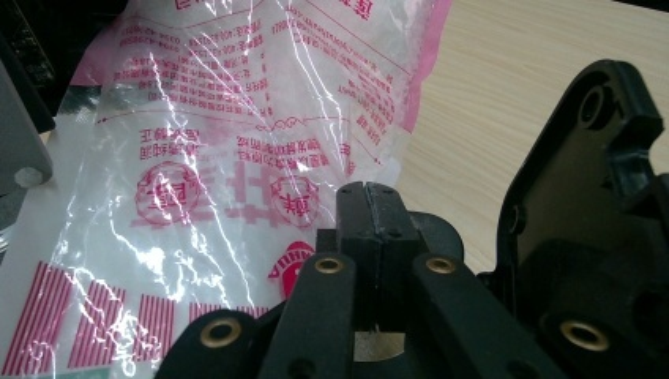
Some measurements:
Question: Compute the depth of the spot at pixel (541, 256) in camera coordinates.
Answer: 7.7 cm.

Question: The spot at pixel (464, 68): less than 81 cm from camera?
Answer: Yes.

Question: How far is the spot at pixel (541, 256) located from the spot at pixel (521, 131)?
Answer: 23.9 cm.

